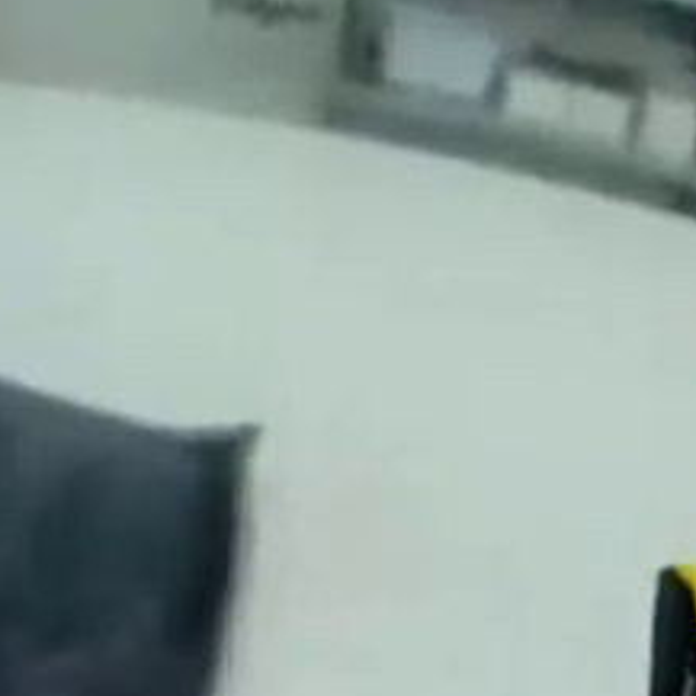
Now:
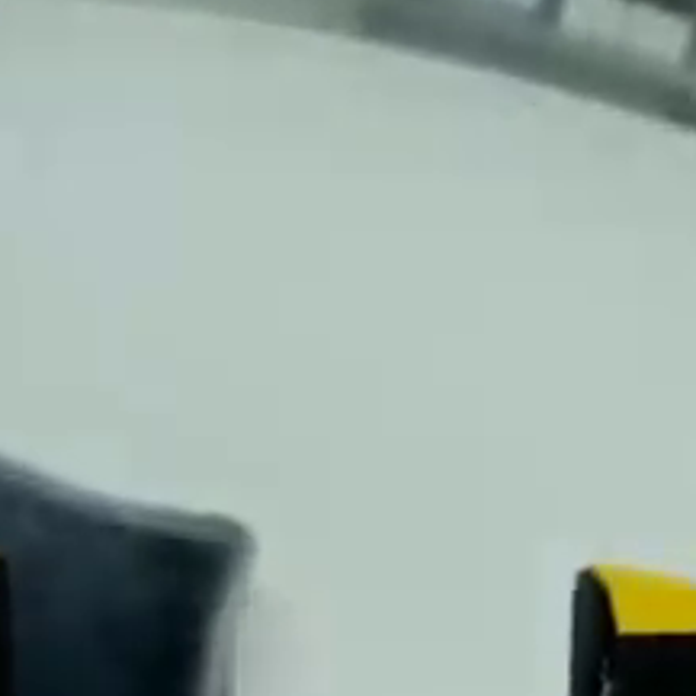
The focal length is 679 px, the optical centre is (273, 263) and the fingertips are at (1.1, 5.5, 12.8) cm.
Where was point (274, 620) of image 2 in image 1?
[287, 517]
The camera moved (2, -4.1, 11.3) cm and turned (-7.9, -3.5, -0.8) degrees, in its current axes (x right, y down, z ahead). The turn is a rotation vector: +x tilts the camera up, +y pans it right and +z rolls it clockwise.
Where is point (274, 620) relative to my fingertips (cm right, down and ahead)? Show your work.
Same point in image 1: (287, 517)
Lens distortion: too large to triangulate
Depth ≈ 15.8 cm
Right of the camera ≈ 0.0 cm
Down from the camera ≈ 9.2 cm
From the fingertips = (right, down, depth) - fingertips = (0.0, 9.2, 15.8) - (1.1, 5.5, 12.8) = (-1.1, 3.7, 3.0) cm
Between the fingers? no
